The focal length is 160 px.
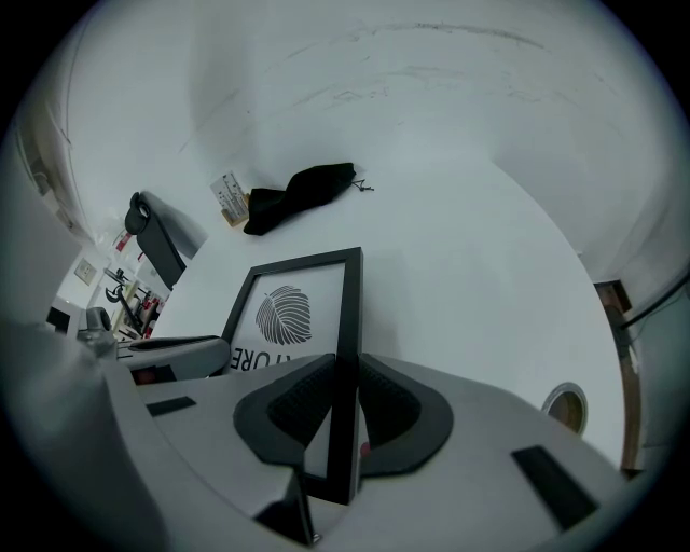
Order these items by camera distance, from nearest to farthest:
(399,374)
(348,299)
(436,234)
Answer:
(399,374), (348,299), (436,234)

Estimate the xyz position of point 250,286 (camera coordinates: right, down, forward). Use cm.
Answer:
(-10.2, 1.2, 15.8)

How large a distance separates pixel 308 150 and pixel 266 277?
37.0cm

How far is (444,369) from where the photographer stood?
0.111 metres

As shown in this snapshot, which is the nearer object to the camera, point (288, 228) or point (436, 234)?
point (436, 234)

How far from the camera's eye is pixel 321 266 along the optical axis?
15.1cm

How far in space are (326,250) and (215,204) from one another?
61.5 centimetres

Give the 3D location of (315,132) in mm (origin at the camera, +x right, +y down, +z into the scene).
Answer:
(-74, -338, 310)

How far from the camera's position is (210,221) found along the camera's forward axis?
1.941 feet

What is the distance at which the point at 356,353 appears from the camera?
10.9 centimetres

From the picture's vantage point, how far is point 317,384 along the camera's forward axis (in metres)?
0.081

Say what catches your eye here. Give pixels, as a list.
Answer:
- round cable port [566,409]

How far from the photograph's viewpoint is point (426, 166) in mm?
311

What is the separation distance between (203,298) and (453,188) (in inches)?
21.20

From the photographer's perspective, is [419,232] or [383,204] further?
[383,204]

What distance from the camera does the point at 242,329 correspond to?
139 mm

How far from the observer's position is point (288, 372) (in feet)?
0.250

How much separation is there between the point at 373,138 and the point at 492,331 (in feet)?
1.379
